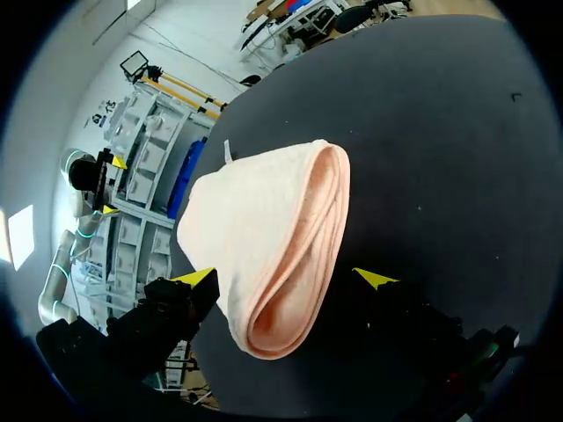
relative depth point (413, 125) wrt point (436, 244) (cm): 2.8
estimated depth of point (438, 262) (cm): 7.3
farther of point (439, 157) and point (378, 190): point (378, 190)
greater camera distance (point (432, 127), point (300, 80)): point (300, 80)
